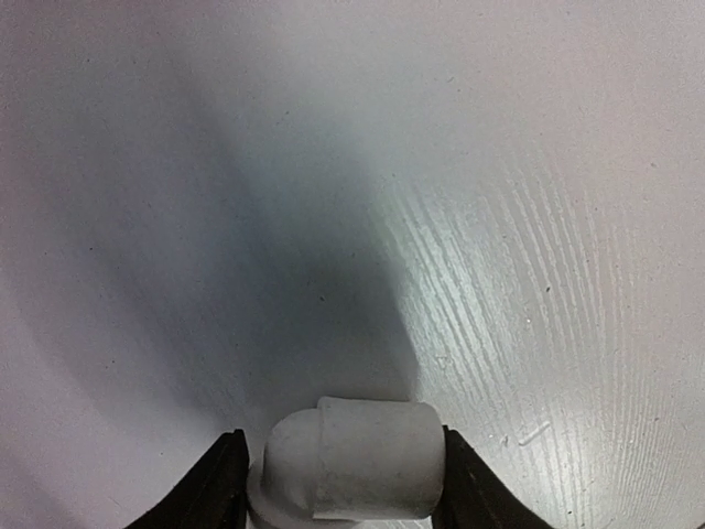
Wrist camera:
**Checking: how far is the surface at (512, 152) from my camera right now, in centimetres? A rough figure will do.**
It's roughly 9 centimetres from the lens.

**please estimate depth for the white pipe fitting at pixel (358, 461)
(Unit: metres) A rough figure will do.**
0.08 metres from the camera.

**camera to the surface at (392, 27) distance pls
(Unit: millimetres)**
It's about 78 millimetres away.

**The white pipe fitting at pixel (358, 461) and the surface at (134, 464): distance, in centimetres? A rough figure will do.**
That's roughly 10 centimetres.

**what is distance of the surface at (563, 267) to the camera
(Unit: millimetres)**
I'd estimate 97 millimetres.

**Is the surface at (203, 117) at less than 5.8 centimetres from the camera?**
No.

